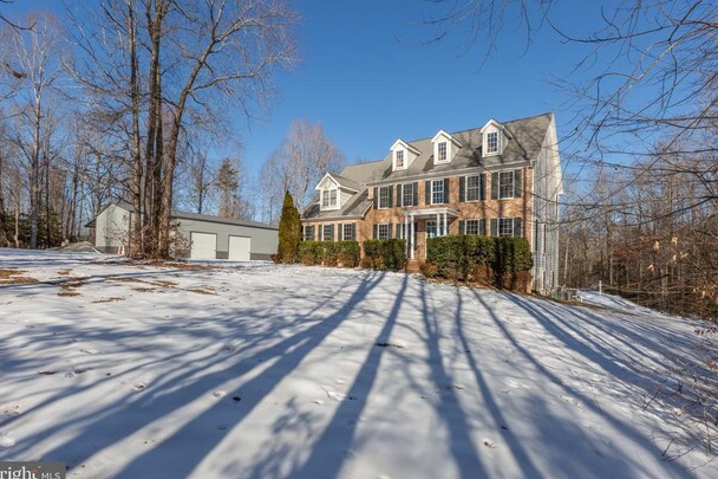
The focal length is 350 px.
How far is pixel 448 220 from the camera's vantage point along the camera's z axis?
17284 millimetres

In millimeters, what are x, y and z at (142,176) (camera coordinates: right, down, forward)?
(-7166, -2080, 11536)

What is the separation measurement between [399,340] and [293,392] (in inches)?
80.4

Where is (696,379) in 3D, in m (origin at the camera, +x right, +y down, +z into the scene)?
(3.85, 1.59, 3.94)

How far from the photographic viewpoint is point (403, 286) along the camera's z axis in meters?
9.18

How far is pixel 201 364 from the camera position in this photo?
286 cm

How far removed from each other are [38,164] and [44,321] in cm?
2839

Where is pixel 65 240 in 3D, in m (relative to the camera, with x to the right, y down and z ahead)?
(-24.54, 0.08, 29.26)

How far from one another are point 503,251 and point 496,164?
17.5 feet

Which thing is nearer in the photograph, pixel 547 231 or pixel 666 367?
pixel 547 231

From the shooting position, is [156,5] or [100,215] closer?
[156,5]

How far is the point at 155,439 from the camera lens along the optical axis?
1.83 meters

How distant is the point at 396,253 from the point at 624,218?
42.2 ft

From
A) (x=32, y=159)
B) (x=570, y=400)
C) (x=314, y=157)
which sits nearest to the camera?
(x=570, y=400)

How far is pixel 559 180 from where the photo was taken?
109 inches

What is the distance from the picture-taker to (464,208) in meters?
16.9

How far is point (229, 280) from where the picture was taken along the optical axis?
791 cm

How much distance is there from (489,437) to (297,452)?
4.12 ft

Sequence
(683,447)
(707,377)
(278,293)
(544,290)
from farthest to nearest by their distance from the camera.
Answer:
1. (544,290)
2. (278,293)
3. (707,377)
4. (683,447)

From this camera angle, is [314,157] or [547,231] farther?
[314,157]

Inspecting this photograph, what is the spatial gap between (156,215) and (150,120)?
319 cm

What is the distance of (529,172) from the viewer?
1491cm

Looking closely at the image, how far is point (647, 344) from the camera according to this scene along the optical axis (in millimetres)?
6178
